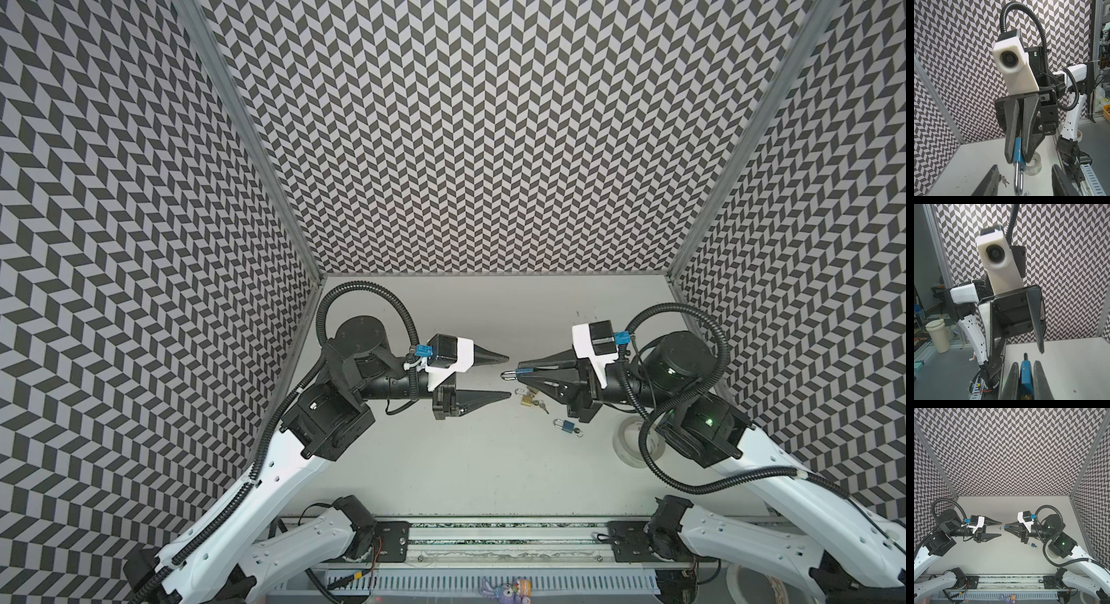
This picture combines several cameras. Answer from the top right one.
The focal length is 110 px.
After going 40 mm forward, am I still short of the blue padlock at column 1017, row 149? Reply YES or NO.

NO

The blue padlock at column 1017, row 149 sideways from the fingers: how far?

Just about 5 mm left.

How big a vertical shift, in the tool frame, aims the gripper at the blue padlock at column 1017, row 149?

Target offset 1 mm up.

